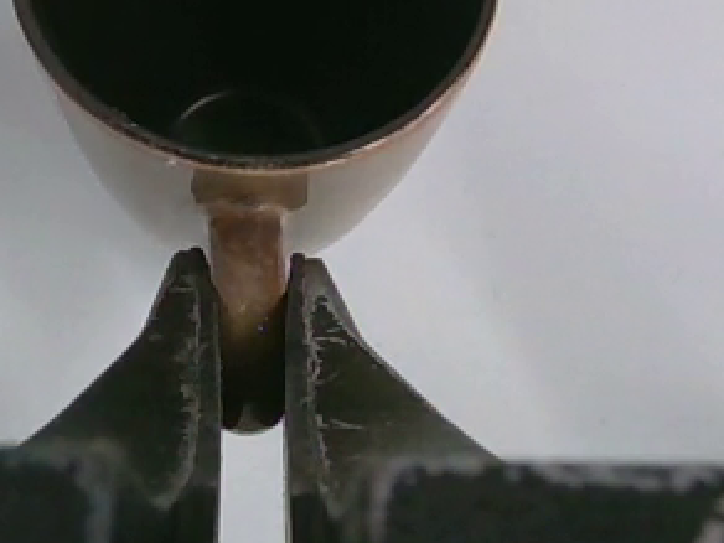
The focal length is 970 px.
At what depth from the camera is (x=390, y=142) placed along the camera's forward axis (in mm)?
122

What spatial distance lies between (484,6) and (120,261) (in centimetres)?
12.3

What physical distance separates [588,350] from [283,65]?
100 mm

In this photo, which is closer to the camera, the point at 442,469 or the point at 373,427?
the point at 442,469

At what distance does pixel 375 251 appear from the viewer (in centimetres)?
22.7

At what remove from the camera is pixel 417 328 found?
0.229 m

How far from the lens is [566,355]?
0.233 meters

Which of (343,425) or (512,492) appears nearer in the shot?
(512,492)

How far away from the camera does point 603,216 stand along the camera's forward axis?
231 millimetres

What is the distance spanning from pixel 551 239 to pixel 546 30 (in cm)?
4.9

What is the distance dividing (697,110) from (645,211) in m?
0.027

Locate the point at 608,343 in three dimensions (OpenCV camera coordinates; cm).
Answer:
(5.7, 1.6, 23.3)

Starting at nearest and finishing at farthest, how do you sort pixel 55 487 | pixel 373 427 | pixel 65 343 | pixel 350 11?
pixel 55 487
pixel 373 427
pixel 350 11
pixel 65 343

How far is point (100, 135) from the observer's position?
0.398ft

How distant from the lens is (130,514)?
4.1 centimetres

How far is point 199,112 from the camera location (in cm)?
19.2

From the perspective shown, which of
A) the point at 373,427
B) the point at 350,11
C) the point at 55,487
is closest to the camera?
the point at 55,487

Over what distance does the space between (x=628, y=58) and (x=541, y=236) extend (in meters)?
0.047

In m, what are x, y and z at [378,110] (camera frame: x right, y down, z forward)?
(0.003, -0.029, 0.175)

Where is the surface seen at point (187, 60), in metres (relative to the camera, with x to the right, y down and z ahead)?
(-0.034, -0.041, 0.182)

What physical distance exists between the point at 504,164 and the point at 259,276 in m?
0.113

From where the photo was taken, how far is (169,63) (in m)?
0.179
